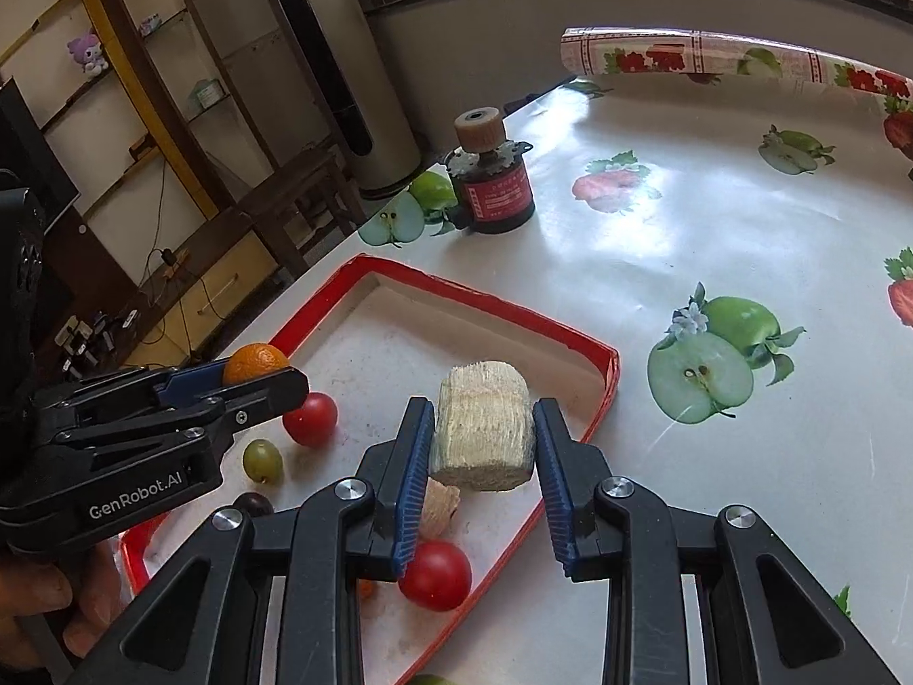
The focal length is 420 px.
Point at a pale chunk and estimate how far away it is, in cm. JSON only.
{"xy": [483, 424], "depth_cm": 11.1}
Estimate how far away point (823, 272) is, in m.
0.21
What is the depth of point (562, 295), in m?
0.26
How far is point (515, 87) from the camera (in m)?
1.51
